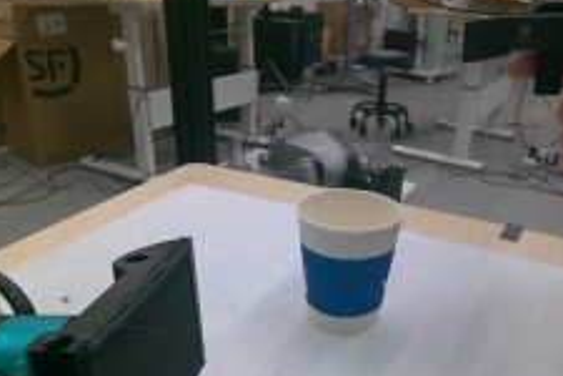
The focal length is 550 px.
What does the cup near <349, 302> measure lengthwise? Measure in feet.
0.4
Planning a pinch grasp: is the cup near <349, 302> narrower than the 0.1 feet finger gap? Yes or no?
no
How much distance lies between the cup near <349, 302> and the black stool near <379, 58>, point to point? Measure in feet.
9.5
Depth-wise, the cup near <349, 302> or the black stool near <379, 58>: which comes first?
cup
